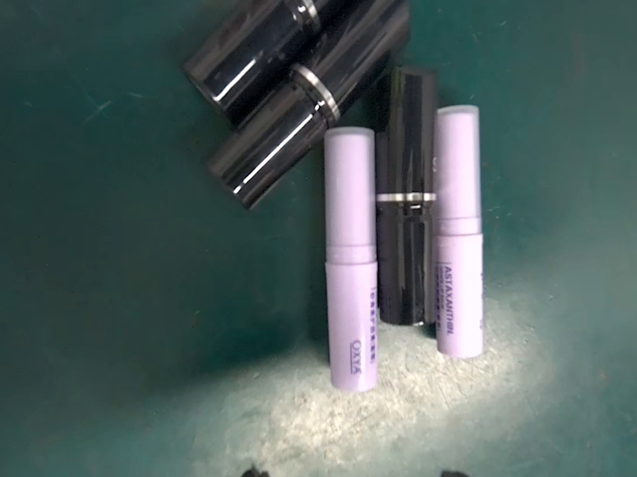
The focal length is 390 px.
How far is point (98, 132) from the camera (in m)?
0.12
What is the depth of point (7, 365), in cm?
12.0
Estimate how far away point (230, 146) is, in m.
0.11
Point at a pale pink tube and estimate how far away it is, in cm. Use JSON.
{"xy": [348, 144], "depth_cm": 12.1}
